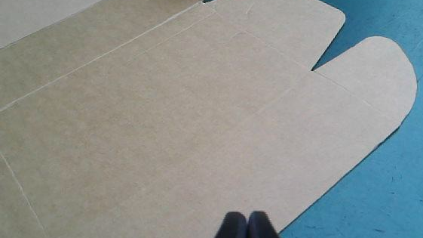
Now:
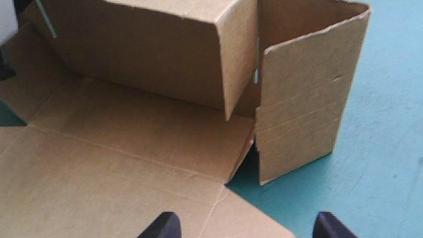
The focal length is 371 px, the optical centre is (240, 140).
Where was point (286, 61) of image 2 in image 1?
out of view
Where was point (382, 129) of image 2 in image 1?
out of view
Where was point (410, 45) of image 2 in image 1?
out of view
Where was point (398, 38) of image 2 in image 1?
out of view
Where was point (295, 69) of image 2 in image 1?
out of view
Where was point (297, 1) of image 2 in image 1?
out of view
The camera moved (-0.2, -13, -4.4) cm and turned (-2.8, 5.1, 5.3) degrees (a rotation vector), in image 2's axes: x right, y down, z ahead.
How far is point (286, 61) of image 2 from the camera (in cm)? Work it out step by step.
Same point in image 1: out of view, so can't triangulate
Depth by eye ~ 28.3 cm
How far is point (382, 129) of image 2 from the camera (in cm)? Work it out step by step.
Same point in image 1: out of view, so can't triangulate
Depth by eye ~ 45.0 cm
